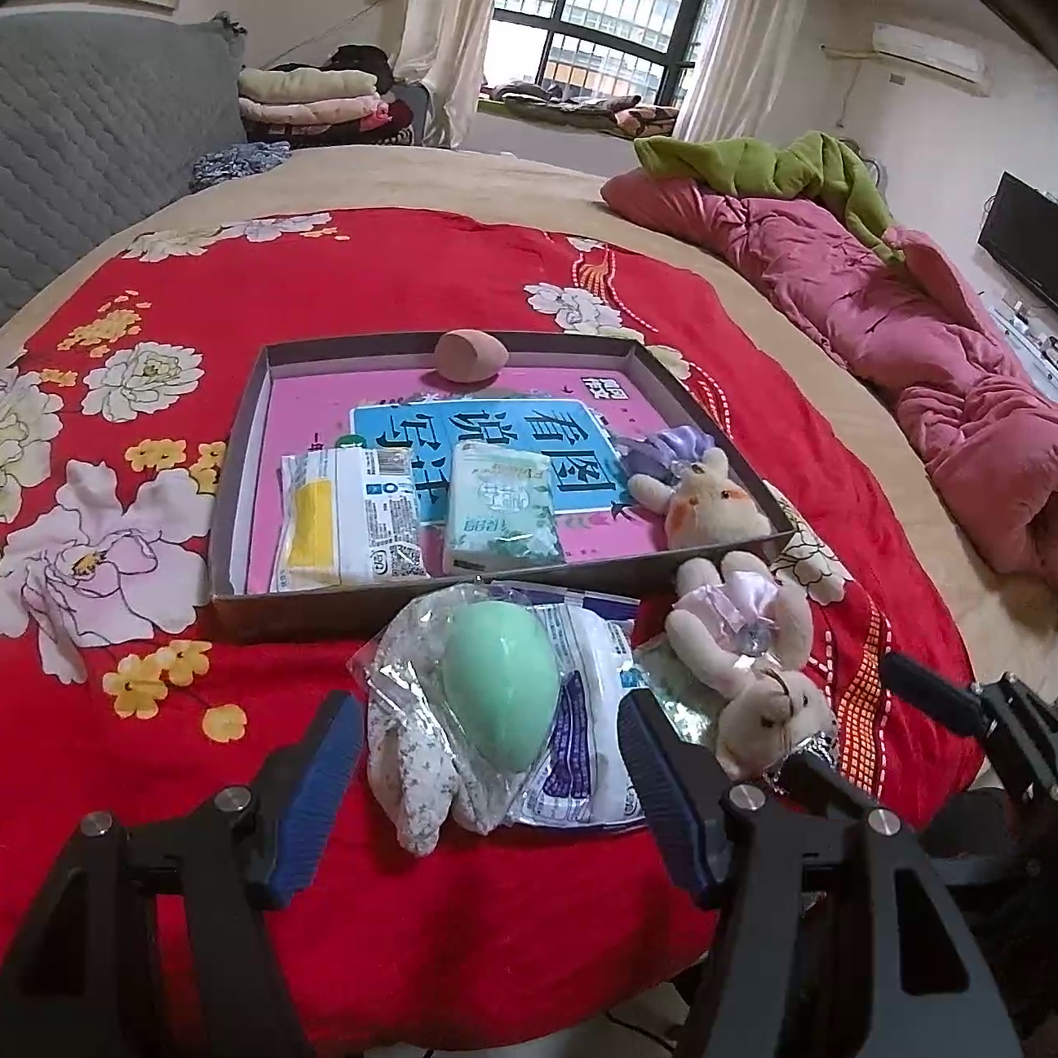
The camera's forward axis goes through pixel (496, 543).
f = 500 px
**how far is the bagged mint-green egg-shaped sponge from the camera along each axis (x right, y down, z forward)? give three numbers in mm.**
(1, 32, 161)

